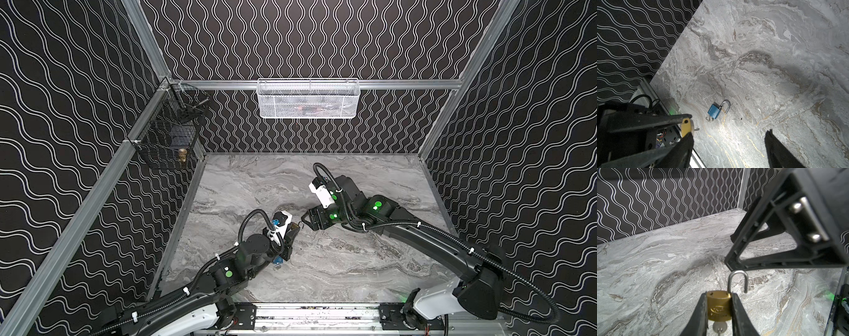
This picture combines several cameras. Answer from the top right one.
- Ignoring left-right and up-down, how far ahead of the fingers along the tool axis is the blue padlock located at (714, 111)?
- 19.2 cm
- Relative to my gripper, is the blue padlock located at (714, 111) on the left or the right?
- left
